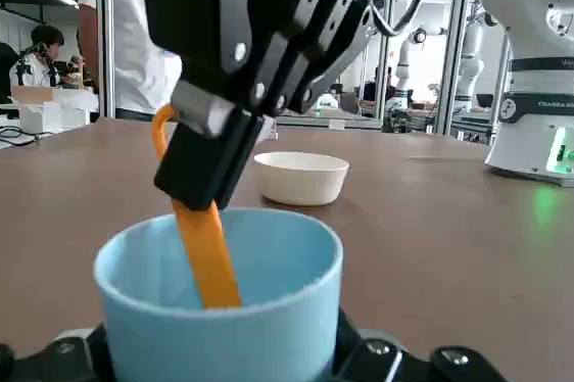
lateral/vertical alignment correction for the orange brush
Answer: Correction is 9 mm to the left and 25 mm up.
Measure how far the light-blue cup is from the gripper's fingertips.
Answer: That's about 72 mm.
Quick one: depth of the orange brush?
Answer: Depth: 138 mm.
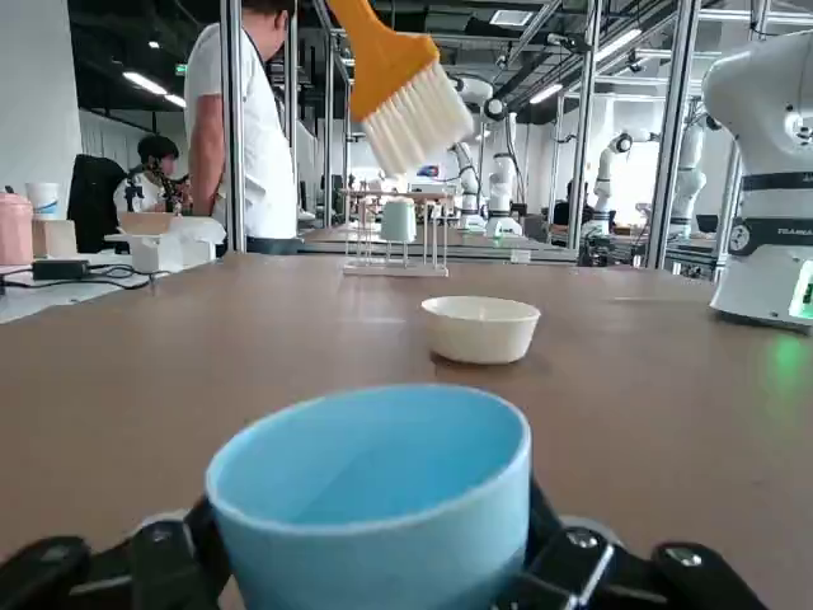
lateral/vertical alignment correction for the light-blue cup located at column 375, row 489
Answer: Correction is 2 mm to the left and 2 mm down.
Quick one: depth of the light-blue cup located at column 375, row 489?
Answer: Depth: 149 mm.
